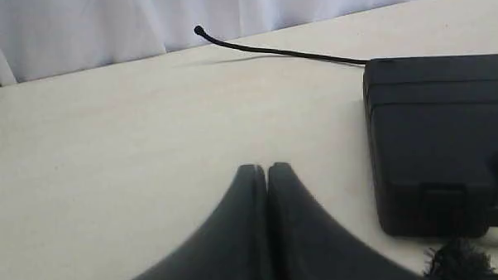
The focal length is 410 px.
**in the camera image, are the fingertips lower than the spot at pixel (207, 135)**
Yes.

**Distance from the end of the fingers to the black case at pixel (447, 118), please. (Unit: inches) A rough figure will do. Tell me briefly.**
The distance from the fingertips to the black case at pixel (447, 118) is 11 in.

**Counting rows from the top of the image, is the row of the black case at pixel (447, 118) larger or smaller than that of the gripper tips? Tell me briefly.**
The row number is smaller for the black case at pixel (447, 118).

